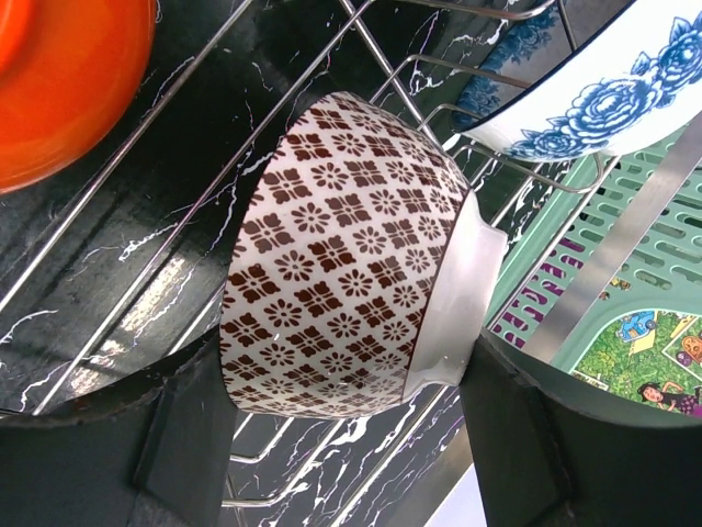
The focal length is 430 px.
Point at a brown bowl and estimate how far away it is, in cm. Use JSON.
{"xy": [346, 265], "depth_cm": 10.2}
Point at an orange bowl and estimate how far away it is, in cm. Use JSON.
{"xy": [60, 77], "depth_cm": 7.9}
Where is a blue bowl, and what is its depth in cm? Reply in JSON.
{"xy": [592, 92], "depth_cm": 12.4}
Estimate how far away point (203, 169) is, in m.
0.18
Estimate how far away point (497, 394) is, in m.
0.10
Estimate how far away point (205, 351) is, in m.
0.11
